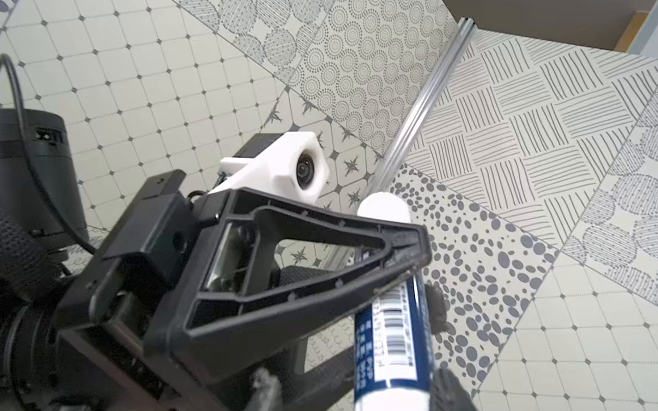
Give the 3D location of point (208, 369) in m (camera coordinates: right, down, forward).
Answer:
(-0.034, 0.043, 0.115)

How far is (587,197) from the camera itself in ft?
1.913

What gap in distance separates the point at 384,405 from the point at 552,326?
1.934 feet

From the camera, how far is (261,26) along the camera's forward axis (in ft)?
1.991

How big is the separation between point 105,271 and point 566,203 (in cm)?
66.8

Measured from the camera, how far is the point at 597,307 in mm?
539

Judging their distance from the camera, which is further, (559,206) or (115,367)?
(559,206)

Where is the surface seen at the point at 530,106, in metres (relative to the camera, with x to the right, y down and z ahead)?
(0.385, -0.176, 0.690)

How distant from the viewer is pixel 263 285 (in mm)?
137

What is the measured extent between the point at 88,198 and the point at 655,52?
1.058m

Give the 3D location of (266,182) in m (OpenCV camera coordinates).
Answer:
(-0.032, -0.012, 0.200)

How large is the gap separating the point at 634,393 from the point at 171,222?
61.5 centimetres

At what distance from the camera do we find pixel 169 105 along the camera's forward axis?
59.0 centimetres

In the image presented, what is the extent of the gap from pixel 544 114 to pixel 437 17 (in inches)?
11.79

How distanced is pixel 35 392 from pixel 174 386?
0.060 m

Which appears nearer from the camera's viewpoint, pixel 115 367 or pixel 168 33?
pixel 115 367

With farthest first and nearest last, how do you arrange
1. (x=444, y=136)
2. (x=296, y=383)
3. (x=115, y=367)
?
1. (x=444, y=136)
2. (x=296, y=383)
3. (x=115, y=367)

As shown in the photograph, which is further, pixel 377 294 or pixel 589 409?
pixel 589 409

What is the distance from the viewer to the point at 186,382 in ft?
0.383

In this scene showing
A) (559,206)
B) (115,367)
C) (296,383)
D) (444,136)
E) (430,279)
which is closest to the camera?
(115,367)

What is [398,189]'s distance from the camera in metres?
0.867

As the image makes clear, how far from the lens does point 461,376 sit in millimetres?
654

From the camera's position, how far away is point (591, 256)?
56.0cm
